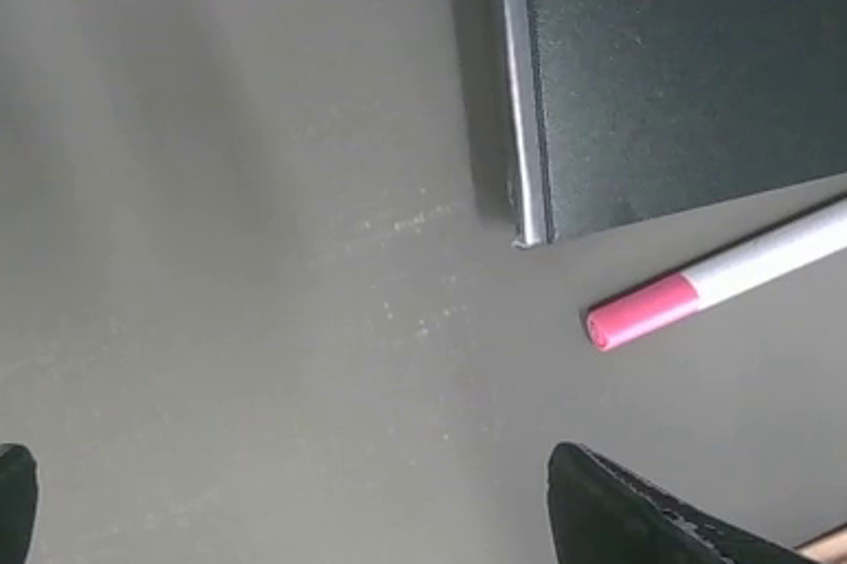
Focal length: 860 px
Query: If the black book slid a bit leftward in the camera's view, would the room between it and the gripper become smaller or larger?
Result: Smaller
Query: Turn this photo upside down. Is the gripper then to the right or left of the black book?
Result: Right
